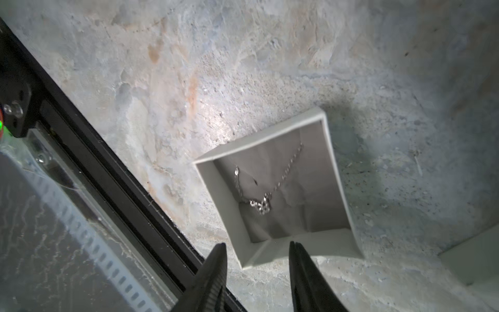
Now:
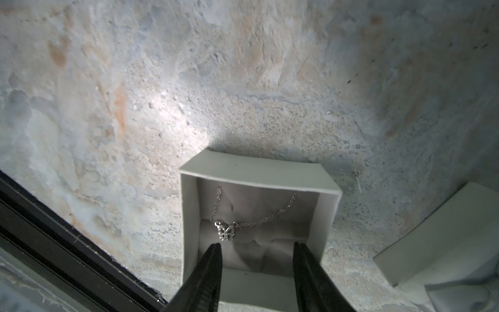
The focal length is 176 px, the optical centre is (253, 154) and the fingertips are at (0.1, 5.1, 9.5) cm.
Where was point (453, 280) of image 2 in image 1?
out of view
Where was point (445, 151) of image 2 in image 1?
out of view
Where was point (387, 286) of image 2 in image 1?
[458, 294]
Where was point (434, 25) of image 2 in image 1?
out of view
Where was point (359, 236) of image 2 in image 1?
[419, 226]
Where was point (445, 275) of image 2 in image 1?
out of view
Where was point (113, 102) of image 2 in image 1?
[188, 88]
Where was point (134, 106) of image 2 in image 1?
[203, 91]
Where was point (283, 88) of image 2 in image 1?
[334, 66]
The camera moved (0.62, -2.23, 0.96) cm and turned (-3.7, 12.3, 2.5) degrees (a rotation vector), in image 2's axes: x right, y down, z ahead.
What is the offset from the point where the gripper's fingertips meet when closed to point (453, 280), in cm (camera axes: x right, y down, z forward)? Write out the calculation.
In image 1: out of view, so can't triangulate
Depth: about 9.5 cm
Right of the camera: about 10.8 cm
Down from the camera: about 6.4 cm
From the fingertips = (right, down, depth) - fingertips = (10.8, 6.4, 9.5) - (0.1, 5.1, 9.5) = (10.7, 1.3, 0.0) cm
Between the fingers? no
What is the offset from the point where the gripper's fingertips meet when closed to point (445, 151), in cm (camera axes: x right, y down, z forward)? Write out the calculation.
In image 1: out of view, so can't triangulate
Depth: about 10.1 cm
Right of the camera = (x - centre x) * depth / focal length = (445 - 253) * 10.1 / 176 = 11.0 cm
Down from the camera = (y - centre y) * depth / focal length = (151 - 154) * 10.1 / 176 = -0.2 cm
From the fingertips = (right, down, depth) - fingertips = (11.0, -0.2, 10.1) - (0.1, 5.1, 9.5) = (10.9, -5.3, 0.6) cm
Between the fingers? no
